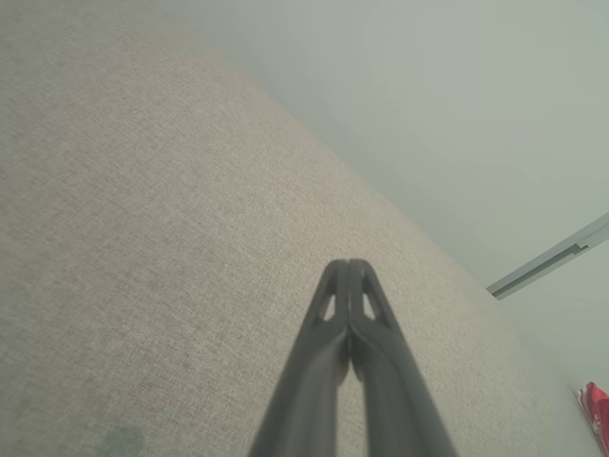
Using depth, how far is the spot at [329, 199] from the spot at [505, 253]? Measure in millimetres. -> 679
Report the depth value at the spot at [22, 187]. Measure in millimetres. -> 183
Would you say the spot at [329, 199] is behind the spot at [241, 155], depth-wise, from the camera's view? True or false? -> true
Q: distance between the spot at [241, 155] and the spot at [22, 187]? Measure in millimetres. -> 156
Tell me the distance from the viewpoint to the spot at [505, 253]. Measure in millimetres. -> 859
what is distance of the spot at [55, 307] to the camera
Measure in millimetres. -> 160
